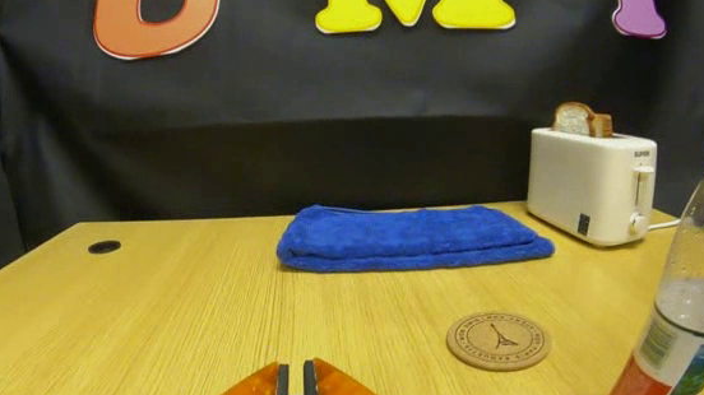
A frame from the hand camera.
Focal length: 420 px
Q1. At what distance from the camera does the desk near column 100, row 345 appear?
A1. 277 mm

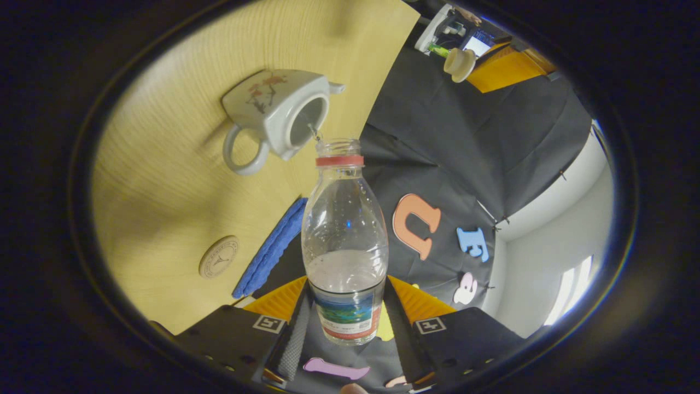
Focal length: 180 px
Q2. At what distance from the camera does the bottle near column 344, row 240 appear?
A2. 100 mm

